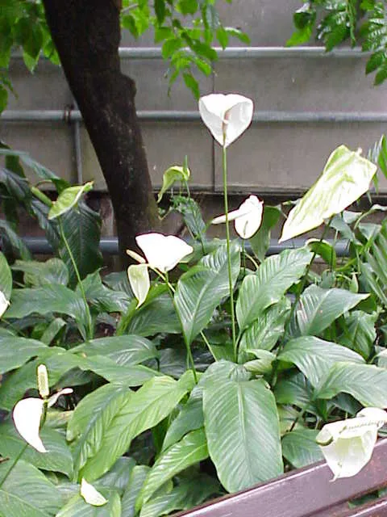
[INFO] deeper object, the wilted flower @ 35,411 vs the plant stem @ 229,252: the plant stem
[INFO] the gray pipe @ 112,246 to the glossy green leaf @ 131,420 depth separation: 1.8 metres
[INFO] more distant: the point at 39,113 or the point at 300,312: the point at 39,113
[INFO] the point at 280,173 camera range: 4.7 metres
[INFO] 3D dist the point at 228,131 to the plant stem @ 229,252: 0.3 metres
